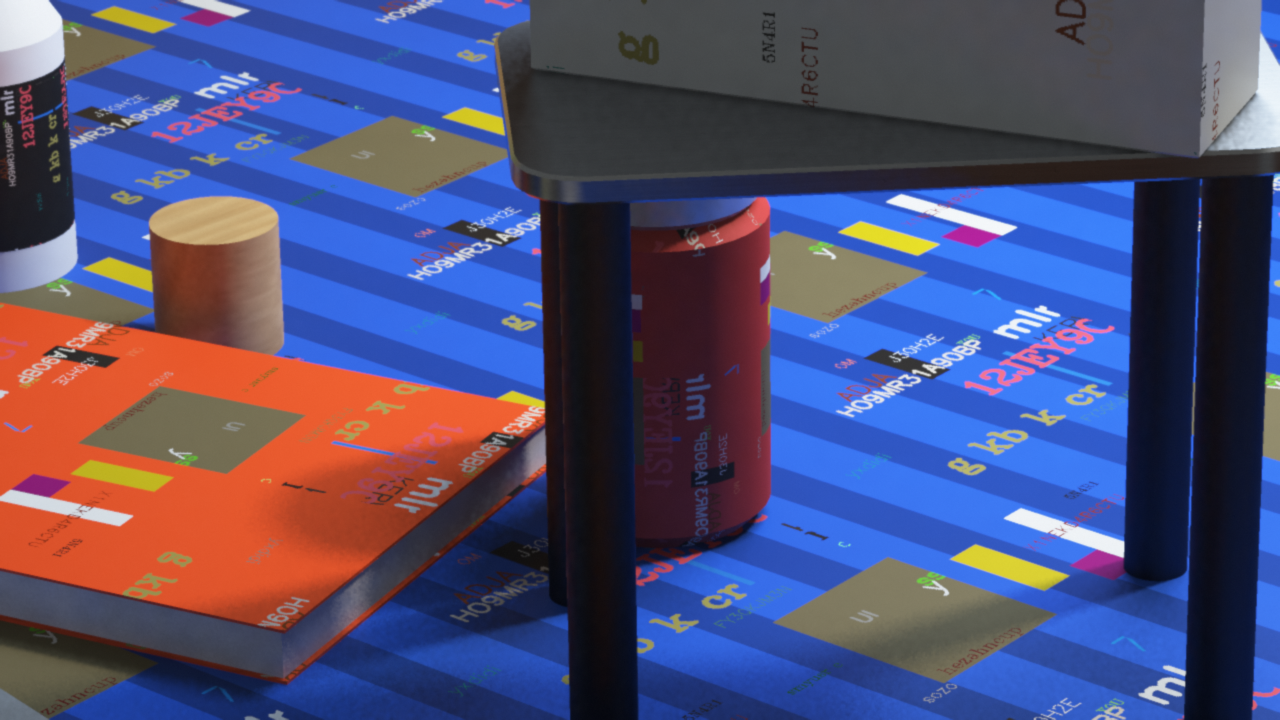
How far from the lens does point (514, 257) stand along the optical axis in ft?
5.616

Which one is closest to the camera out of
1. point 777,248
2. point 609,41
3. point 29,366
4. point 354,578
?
point 609,41

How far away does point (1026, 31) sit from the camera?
4.274 ft

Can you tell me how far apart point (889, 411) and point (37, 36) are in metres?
0.321

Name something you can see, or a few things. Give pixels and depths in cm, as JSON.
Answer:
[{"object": "cylinder", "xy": [218, 273], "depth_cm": 161.3}]

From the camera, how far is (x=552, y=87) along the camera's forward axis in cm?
135.4

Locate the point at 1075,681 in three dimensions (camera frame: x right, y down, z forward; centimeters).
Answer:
(12.5, 9.3, 141.2)

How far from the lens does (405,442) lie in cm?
152.8

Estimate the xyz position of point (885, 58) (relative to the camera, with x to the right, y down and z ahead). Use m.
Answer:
(0.066, -0.081, 1.322)

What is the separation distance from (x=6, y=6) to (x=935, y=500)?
0.372m

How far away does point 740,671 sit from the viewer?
142.1 cm

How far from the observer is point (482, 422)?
154.1 cm

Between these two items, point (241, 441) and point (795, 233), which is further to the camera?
point (795, 233)

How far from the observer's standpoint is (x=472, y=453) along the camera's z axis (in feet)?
4.987

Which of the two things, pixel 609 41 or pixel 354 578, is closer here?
pixel 609 41

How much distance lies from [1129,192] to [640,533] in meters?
0.342

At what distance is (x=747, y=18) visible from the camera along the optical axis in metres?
1.334

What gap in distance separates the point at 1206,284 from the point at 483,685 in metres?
0.245
